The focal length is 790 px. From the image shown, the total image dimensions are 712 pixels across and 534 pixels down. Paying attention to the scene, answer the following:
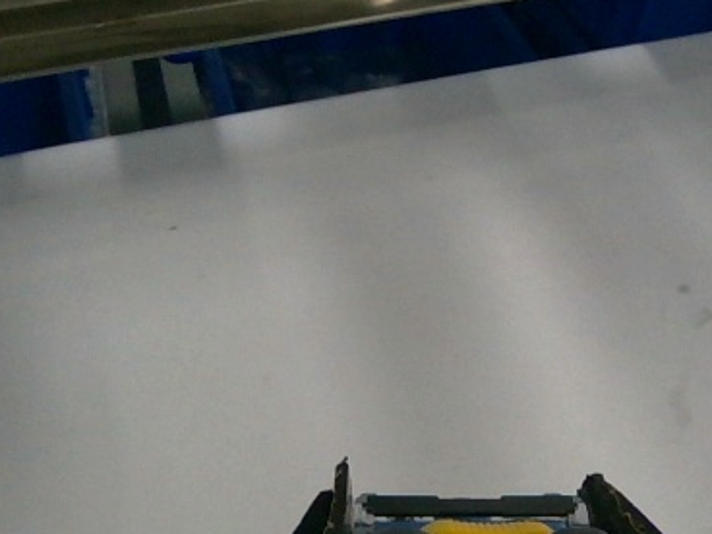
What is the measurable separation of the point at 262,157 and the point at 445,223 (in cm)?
10.6

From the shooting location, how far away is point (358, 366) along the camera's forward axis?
0.359 metres

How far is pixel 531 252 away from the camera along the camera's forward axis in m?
0.397

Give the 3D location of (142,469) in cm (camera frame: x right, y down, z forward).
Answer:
(-9.1, 8.7, 32.9)

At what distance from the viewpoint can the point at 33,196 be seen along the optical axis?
0.413m

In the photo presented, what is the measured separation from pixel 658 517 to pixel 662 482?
0.016m

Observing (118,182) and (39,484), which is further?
(118,182)

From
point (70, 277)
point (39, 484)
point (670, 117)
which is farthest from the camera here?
point (670, 117)

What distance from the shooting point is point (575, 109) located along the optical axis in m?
0.456

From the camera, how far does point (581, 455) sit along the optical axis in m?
0.334

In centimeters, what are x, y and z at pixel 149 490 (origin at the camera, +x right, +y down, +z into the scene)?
(-8.7, 9.4, 32.4)

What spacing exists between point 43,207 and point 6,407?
0.365ft

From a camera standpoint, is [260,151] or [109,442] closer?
[109,442]

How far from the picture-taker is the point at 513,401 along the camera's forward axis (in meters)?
0.349

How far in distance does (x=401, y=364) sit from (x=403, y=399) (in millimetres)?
18

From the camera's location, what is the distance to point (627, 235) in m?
0.405

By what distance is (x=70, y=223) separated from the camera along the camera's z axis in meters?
0.402

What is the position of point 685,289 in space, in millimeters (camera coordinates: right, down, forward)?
(167, 11, 386)

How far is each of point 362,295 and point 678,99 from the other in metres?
0.235

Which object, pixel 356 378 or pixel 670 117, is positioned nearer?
pixel 356 378

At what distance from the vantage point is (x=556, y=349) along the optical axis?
0.365 meters

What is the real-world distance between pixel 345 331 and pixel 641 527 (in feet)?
0.955

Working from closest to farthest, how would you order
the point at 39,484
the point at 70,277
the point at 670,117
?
the point at 39,484, the point at 70,277, the point at 670,117
